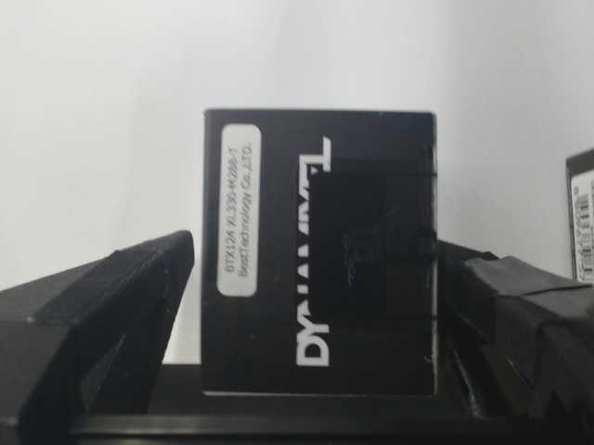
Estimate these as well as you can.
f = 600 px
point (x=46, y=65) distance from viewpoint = 18 centimetres
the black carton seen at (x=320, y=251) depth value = 12 centimetres
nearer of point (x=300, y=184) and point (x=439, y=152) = point (x=300, y=184)
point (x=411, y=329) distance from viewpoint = 14 centimetres
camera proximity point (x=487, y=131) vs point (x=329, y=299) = point (x=329, y=299)
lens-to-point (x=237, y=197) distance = 14 centimetres
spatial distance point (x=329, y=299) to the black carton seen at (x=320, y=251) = 1 centimetre
